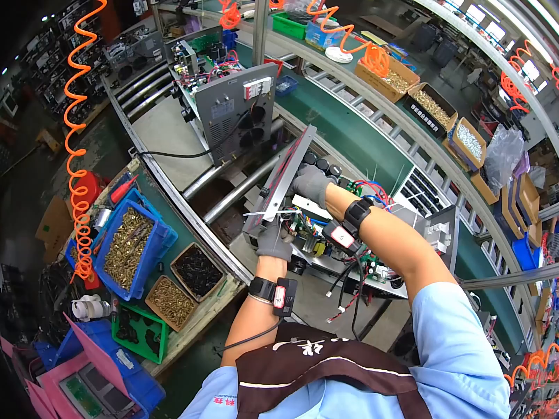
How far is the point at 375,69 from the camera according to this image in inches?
20.83

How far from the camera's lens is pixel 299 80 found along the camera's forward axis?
3.653 feet

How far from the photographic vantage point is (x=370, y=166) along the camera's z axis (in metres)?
0.99

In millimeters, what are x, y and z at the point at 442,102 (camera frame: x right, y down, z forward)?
(627, -433, 580)

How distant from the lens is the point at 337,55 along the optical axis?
62.0 centimetres

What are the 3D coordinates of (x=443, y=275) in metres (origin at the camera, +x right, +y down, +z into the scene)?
(0.236, 0.095, 0.234)

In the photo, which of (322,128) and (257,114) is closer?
(257,114)

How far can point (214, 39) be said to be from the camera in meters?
0.72

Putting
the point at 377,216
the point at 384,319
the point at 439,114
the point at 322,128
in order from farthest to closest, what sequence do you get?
the point at 322,128
the point at 384,319
the point at 439,114
the point at 377,216

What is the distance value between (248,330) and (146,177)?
801 millimetres

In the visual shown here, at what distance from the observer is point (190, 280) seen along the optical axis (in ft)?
2.29

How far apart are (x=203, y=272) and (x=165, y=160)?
1.782 feet

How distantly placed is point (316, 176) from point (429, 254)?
246mm

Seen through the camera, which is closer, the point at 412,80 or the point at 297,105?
the point at 412,80

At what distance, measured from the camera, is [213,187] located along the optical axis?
1486 mm

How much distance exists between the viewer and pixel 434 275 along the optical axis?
0.785 ft

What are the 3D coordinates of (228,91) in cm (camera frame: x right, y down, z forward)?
(-15.5, -34.4, 54.7)

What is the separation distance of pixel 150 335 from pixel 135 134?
0.96 meters

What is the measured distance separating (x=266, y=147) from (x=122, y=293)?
4.758ft

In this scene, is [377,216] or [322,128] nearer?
[377,216]

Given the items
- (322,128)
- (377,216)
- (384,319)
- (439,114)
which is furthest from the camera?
(322,128)

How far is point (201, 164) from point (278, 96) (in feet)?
1.90

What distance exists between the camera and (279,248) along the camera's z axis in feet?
1.34
